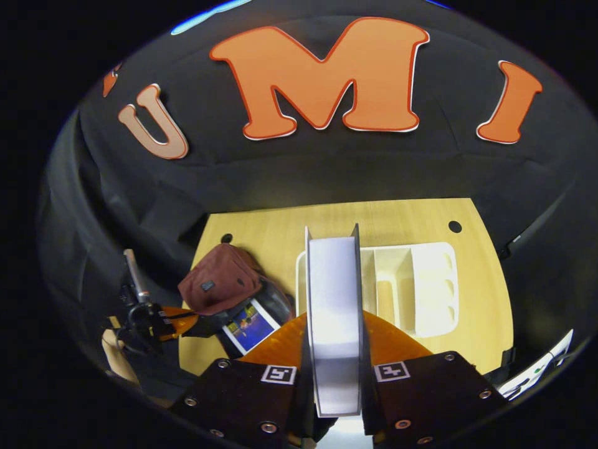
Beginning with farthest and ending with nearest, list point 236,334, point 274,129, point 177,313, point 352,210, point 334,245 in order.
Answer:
point 352,210 > point 236,334 > point 274,129 > point 177,313 > point 334,245

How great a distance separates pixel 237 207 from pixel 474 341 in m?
0.98

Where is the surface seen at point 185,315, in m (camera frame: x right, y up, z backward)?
(-0.232, -0.197, -0.309)

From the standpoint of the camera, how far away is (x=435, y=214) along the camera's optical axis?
1.943 feet

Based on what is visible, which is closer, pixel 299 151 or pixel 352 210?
pixel 299 151

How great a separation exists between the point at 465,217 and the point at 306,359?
0.78 m

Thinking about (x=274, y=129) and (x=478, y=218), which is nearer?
(x=274, y=129)

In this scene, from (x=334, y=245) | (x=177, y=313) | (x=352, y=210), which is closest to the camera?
(x=334, y=245)

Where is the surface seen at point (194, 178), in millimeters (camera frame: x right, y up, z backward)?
(-350, 173, -584)

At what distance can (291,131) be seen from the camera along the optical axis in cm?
39.0

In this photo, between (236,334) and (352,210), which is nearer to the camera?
(236,334)

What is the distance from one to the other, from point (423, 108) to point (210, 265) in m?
0.73

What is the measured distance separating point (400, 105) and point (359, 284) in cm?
38.1

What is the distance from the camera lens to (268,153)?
46.5 cm

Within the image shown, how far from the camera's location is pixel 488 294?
1.213 ft

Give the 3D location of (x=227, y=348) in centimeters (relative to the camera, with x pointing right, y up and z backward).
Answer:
(-23.1, -41.3, -46.2)

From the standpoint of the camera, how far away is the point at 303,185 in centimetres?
59.0

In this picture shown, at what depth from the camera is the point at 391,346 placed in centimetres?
7.8

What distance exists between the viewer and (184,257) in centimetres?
75.9

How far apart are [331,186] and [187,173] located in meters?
0.47

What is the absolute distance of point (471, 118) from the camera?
0.824 feet

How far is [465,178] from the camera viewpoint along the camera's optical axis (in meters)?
0.45

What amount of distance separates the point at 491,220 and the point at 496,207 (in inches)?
4.28
